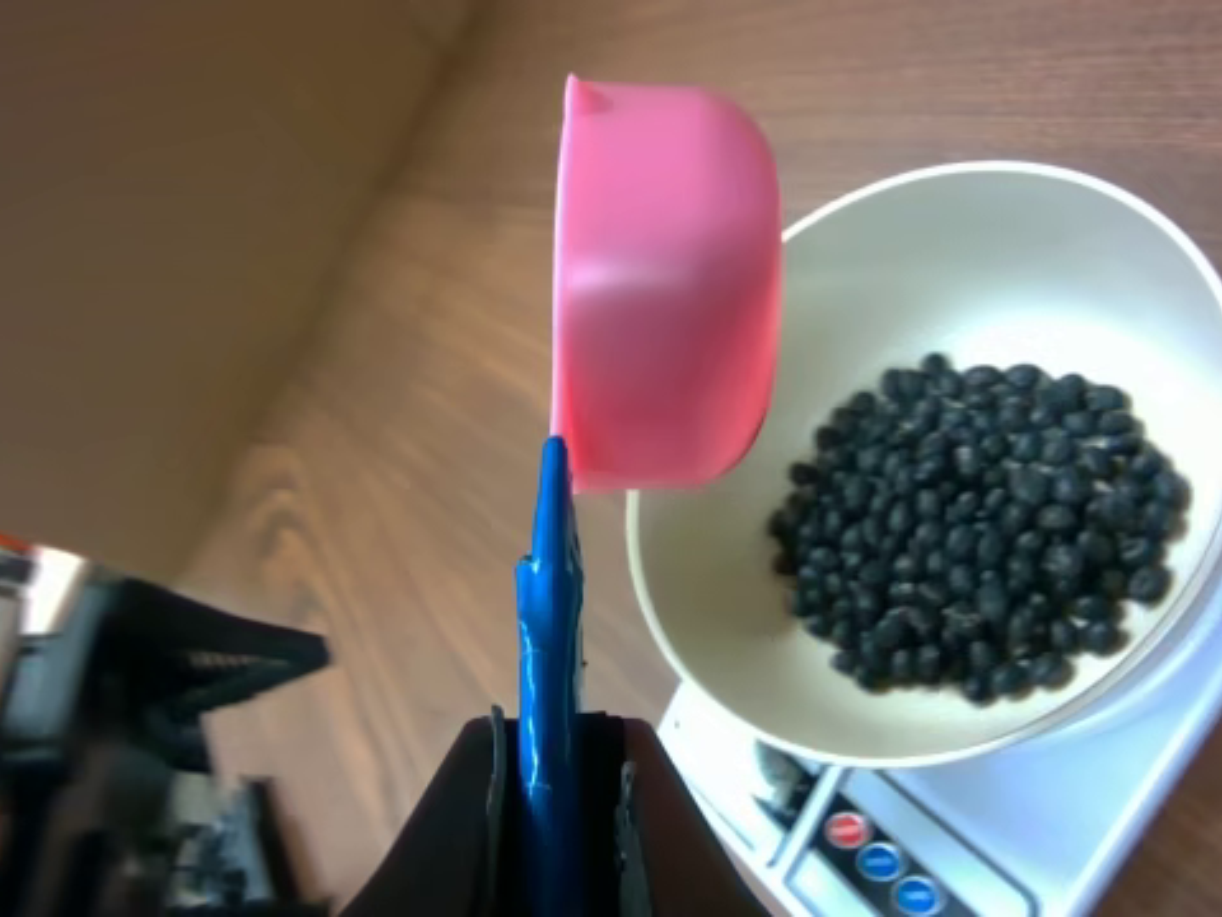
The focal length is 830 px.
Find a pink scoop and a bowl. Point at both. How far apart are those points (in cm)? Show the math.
Pink scoop: at (665, 301), depth ≈ 12.3 cm
Bowl: at (994, 263), depth ≈ 24.7 cm
Difference across the image ≈ 12.0 cm
Depth difference = 24.7 - 12.3 = 12.4 cm
Total distance = √(difference across the image² + depth difference²) = √(12.0² + 12.4²) = 17.3 cm
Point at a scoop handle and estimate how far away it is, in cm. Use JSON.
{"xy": [540, 762], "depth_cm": 7.6}
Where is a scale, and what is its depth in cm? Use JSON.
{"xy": [994, 836], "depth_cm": 23.8}
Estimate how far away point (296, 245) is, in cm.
87.9
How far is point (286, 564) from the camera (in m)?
0.733
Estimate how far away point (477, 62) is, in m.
0.797
